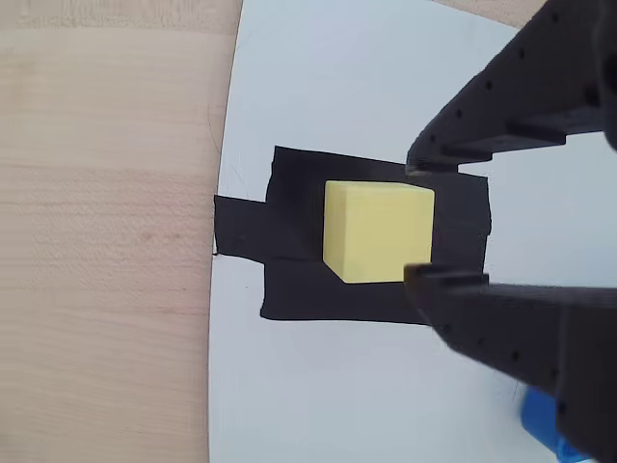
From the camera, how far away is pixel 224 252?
21.8 centimetres

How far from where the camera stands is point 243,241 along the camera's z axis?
0.22 metres

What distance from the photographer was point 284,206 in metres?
0.22

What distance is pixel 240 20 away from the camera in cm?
19.5

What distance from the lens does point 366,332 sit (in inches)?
9.00

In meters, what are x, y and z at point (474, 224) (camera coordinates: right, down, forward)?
(0.133, -0.020, 0.231)

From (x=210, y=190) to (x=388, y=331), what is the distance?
0.500 ft

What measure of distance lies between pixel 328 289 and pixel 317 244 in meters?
0.03

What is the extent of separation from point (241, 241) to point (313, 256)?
0.161 ft

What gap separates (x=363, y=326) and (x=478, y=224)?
106 millimetres

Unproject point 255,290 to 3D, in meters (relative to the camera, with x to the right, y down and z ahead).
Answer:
(-0.017, 0.025, 0.220)

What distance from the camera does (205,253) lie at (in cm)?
21.9

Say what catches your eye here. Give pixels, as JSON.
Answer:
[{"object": "cube", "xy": [371, 232]}, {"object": "bin", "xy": [540, 424]}]

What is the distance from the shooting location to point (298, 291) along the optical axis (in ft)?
0.74

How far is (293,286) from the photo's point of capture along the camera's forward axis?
0.22 m
